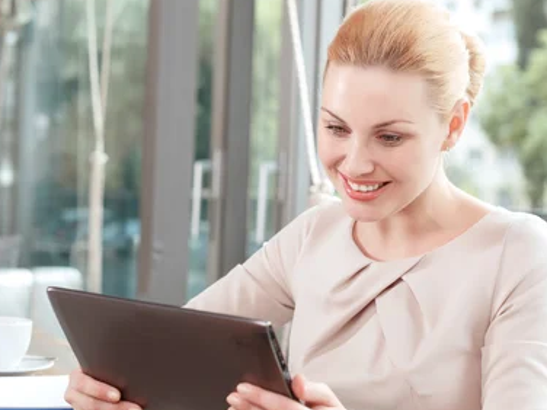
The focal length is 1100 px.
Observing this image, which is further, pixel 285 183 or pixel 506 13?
pixel 506 13

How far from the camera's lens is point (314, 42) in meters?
2.56

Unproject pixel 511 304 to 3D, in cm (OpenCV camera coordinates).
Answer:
(28, 12, 130)

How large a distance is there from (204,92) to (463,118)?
6.59ft

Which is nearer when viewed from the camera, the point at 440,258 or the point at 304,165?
the point at 440,258

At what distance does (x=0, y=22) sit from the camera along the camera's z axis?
4.23 m

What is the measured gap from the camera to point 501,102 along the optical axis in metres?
4.79

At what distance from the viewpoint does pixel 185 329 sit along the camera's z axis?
1031 millimetres

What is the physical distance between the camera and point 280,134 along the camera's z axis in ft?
8.79

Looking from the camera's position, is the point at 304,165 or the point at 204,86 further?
the point at 204,86

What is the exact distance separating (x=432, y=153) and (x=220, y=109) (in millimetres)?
1407

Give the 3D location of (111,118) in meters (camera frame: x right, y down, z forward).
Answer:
(-0.61, -0.33, 4.13)

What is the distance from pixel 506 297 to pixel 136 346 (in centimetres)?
46

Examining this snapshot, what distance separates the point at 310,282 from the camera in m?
1.55

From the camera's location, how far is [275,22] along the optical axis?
2917 millimetres

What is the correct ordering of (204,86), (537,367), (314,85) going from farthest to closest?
(204,86), (314,85), (537,367)

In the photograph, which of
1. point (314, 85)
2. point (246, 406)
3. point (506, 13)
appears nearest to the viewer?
point (246, 406)

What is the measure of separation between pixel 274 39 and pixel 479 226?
1623 millimetres

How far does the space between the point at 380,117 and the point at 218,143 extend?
143cm

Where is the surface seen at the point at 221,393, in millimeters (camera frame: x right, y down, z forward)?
(-50, 182, 1064)

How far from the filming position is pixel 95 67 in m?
3.71

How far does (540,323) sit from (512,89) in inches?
145

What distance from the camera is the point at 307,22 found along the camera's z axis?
8.39 feet
